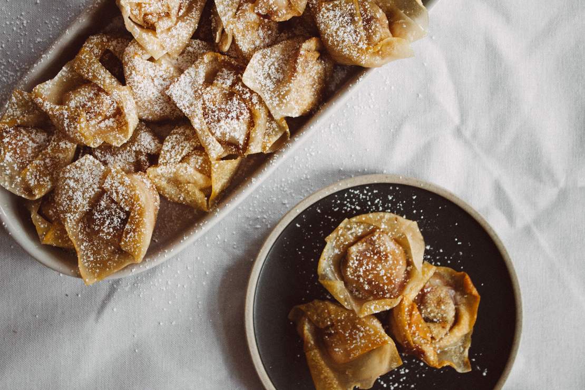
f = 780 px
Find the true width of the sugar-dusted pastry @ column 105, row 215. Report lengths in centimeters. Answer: 5.6 centimeters
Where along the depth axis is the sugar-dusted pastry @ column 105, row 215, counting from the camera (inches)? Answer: 17.8 inches
